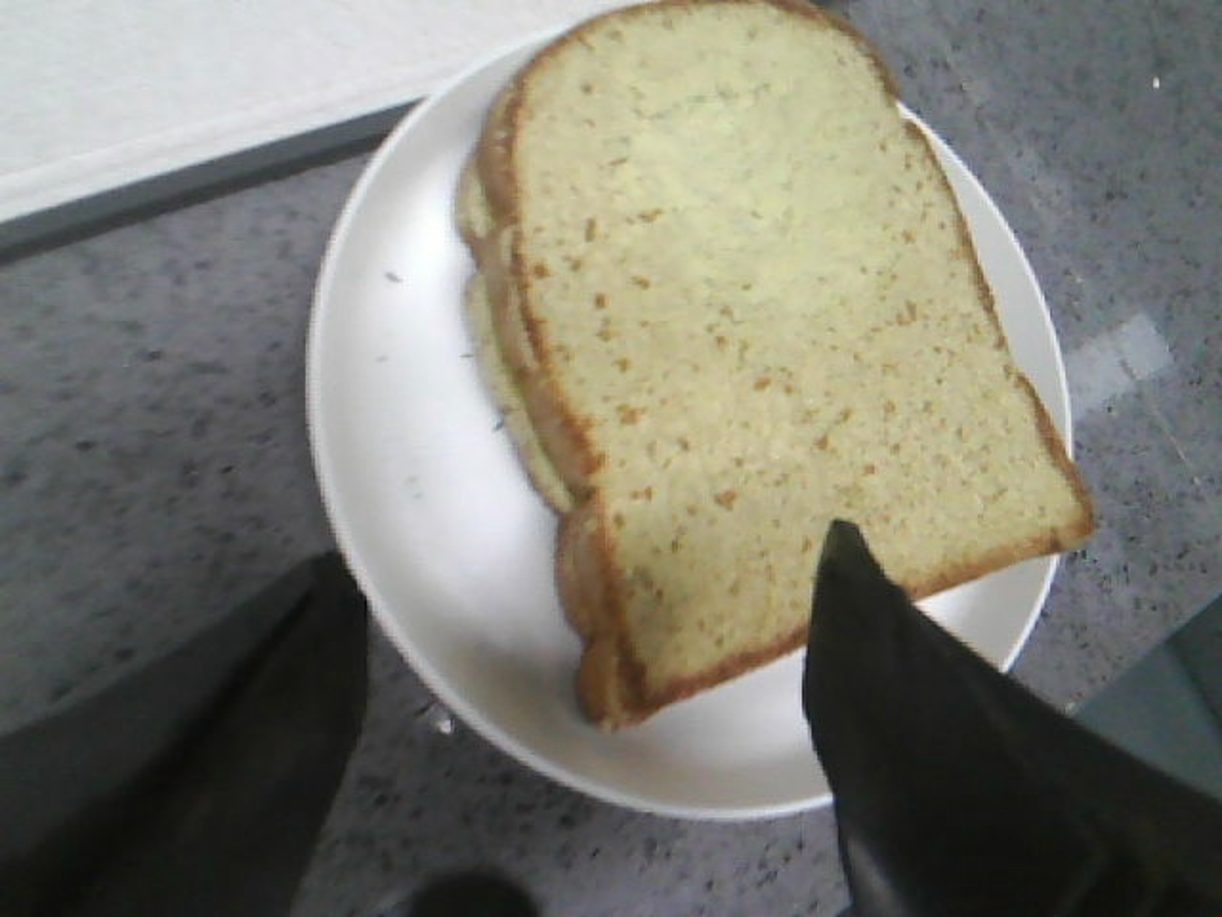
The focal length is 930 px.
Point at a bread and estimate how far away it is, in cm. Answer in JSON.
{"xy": [732, 304], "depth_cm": 19.2}
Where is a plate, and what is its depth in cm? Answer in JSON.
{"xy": [443, 526], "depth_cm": 20.1}
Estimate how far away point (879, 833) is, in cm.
9.3
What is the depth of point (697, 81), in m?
0.204
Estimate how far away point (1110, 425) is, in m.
0.269
